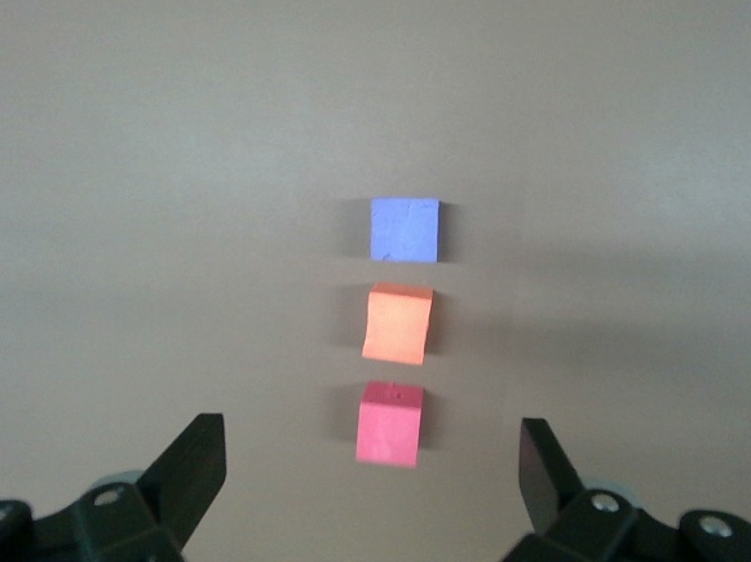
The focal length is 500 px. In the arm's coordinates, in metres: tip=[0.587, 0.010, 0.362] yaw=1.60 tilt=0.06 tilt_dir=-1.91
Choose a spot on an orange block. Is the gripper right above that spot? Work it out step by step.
Orange block: pixel (398, 306)
Spot straight below the gripper: (414, 302)
Offset right in the picture ≈ -0.015 m
Offset up in the picture ≈ -0.004 m
Picture right, in the arm's axes = (cos(yaw), sin(yaw)) = (cos(1.60), sin(1.60)) = (-0.029, 1.000)
Picture up, in the arm's axes = (-sin(yaw), cos(yaw)) = (-1.000, -0.029)
Move = offset right × picture right + offset up × picture up = -0.015 × (-0.029, 1.000) + (-0.004) × (-1.000, -0.029) = (0.004, -0.015) m
Target = tip + move = (0.587, 0.010) + (0.004, -0.015) = (0.591, -0.005) m
Length of the move = √(0.004² + (-0.015)²) = 0.016 m
Lined up (within 0.02 m)? 0.016 < 0.02, so yes
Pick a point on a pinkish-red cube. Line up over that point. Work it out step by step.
Pinkish-red cube: pixel (391, 406)
Spot straight below the gripper: (414, 302)
Offset right in the picture ≈ -0.024 m
Offset up in the picture ≈ -0.101 m
Picture right, in the arm's axes = (cos(yaw), sin(yaw)) = (cos(1.60), sin(1.60)) = (-0.029, 1.000)
Picture up, in the arm's axes = (-sin(yaw), cos(yaw)) = (-1.000, -0.029)
Move = offset right × picture right + offset up × picture up = -0.024 × (-0.029, 1.000) + (-0.101) × (-1.000, -0.029) = (0.102, -0.021) m
Target = tip + move = (0.587, 0.010) + (0.102, -0.021) = (0.689, -0.011) m
Length of the move = √(0.102² + (-0.021)²) = 0.104 m
Lined up to begin with (within 0.02 m)? 0.104 ≥ 0.02, so no
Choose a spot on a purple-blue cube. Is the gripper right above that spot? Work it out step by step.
Purple-blue cube: pixel (405, 222)
Spot straight below the gripper: (414, 302)
Offset right in the picture ≈ -0.007 m
Offset up in the picture ≈ 0.075 m
Picture right, in the arm's axes = (cos(yaw), sin(yaw)) = (cos(1.60), sin(1.60)) = (-0.029, 1.000)
Picture up, in the arm's axes = (-sin(yaw), cos(yaw)) = (-1.000, -0.029)
Move = offset right × picture right + offset up × picture up = -0.007 × (-0.029, 1.000) + 0.075 × (-1.000, -0.029) = (-0.075, -0.009) m
Target = tip + move = (0.587, 0.010) + (-0.075, -0.009) = (0.512, 0.001) m
Length of the move = √((-0.075)² + (-0.009)²) = 0.076 m
Lined up (within 0.02 m)? 0.076 ≥ 0.02, so no
